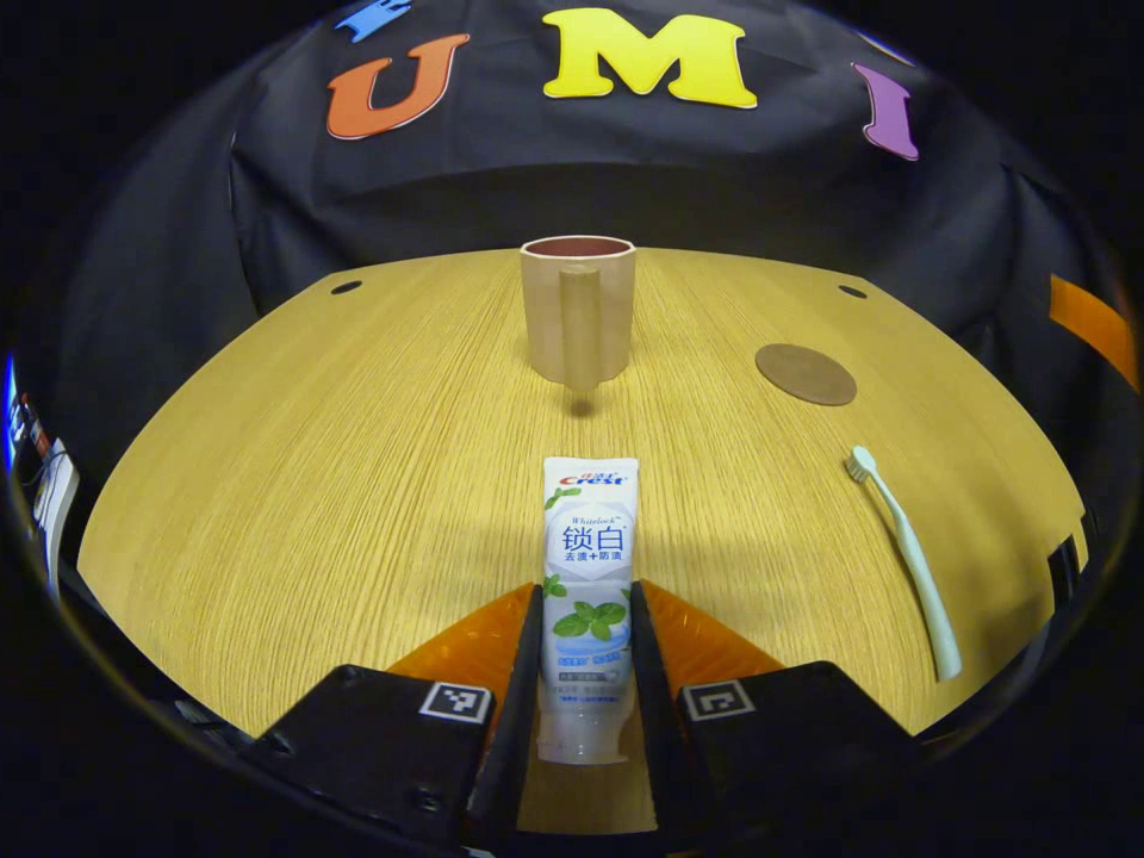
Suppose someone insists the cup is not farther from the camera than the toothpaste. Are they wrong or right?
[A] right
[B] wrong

[B]

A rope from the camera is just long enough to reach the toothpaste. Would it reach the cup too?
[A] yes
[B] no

[B]

